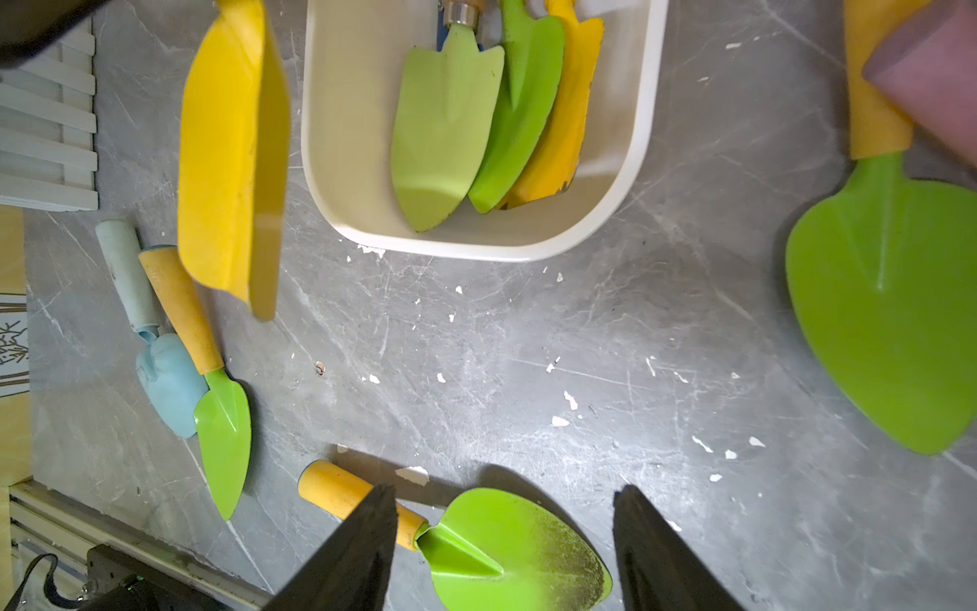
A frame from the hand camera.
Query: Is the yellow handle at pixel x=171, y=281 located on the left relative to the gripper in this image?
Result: yep
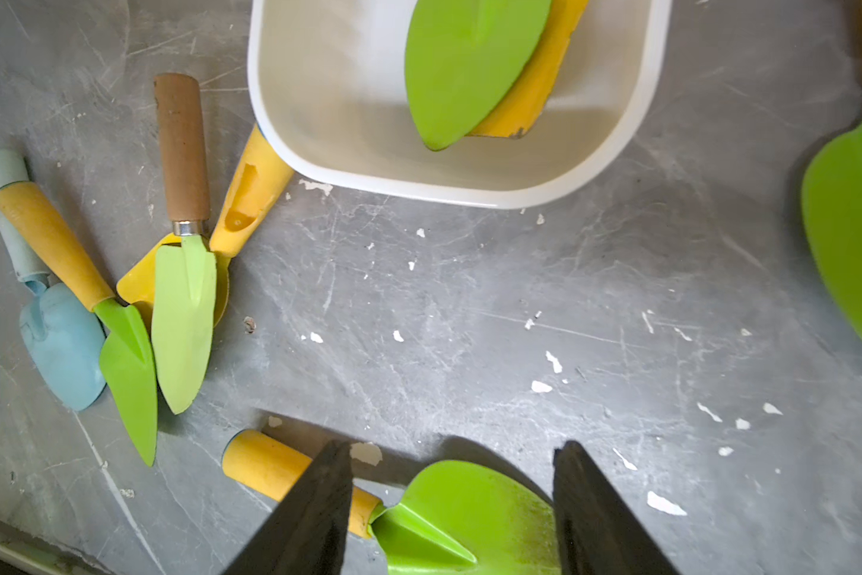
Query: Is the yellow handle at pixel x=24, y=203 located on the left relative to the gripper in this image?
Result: yep
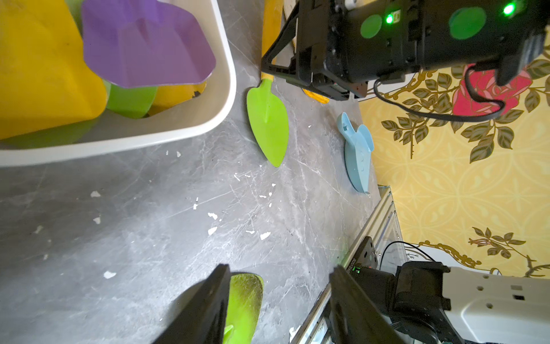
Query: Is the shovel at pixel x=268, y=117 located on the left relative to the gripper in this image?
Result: yep
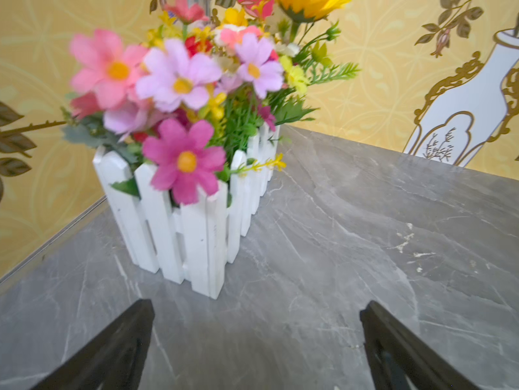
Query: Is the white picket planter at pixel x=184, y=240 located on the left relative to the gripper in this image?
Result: yep
